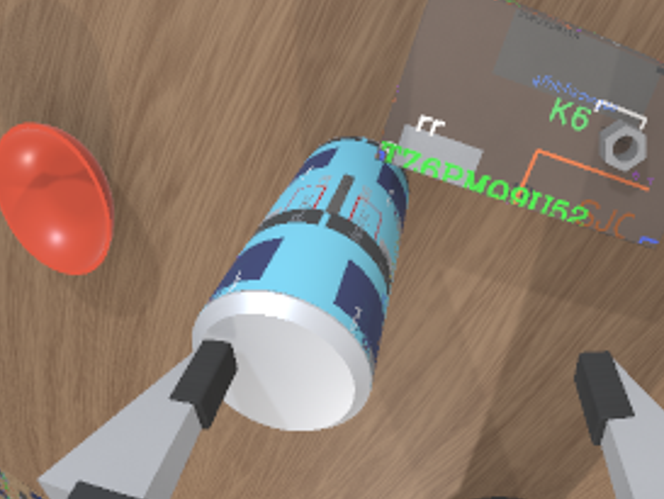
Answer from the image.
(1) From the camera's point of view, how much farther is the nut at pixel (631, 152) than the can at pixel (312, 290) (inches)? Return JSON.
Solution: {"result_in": 1.3}
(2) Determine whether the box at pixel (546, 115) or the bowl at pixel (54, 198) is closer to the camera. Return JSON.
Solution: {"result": "box"}
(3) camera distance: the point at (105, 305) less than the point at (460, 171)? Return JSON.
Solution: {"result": false}
